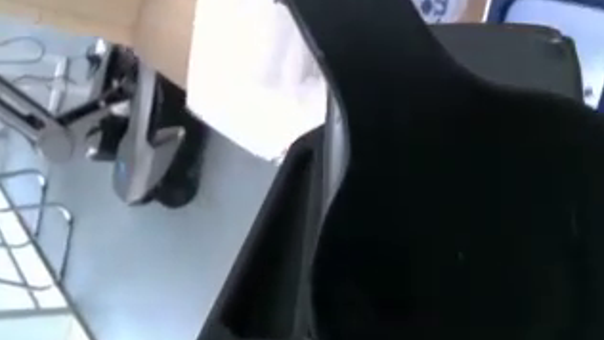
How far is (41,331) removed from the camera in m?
2.89

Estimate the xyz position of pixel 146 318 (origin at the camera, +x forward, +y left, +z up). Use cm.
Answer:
(238.2, 56.5, -54.9)

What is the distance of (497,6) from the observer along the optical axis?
0.30 m

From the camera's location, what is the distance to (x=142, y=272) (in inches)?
96.15

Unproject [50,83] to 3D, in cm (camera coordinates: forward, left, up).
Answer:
(303.0, 113.8, 39.6)

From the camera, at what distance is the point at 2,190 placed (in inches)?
142.30

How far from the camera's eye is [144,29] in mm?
822

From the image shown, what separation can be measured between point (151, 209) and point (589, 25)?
2.30 m

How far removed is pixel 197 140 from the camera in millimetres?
2143

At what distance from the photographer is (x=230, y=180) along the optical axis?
2008 millimetres

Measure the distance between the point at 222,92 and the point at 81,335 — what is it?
107.21 inches

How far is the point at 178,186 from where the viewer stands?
6.995 feet

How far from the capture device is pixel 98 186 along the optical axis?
114.35 inches

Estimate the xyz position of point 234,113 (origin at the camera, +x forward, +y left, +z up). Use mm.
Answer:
(415, 42, 36)
